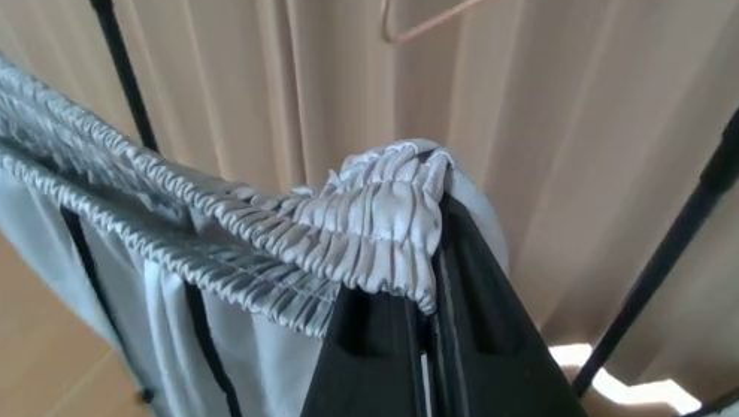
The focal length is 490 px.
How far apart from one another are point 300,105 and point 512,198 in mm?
423

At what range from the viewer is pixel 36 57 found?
3.655 ft

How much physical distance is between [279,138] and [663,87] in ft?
2.214

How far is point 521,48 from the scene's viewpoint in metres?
0.700

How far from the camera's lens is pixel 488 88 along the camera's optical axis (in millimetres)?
760

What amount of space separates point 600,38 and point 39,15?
1.062 meters

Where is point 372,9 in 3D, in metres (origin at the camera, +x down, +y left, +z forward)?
(-0.300, -0.007, 0.744)

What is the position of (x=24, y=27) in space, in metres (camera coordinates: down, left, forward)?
(-0.387, 0.737, 1.060)

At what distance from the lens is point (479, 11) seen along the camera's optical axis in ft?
2.259

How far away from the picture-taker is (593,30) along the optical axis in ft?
2.127

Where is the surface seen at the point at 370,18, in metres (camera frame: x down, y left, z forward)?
(-0.290, -0.004, 0.754)

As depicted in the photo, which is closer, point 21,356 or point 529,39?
point 529,39

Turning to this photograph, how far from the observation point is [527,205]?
0.876m

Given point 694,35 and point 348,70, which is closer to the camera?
point 694,35

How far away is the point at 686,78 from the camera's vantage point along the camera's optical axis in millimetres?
641

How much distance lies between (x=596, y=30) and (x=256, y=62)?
56.1 cm

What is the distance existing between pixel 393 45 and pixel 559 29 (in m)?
0.244

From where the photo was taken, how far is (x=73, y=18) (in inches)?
38.55

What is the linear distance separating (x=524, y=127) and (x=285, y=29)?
16.72 inches

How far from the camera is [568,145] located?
77.1 centimetres
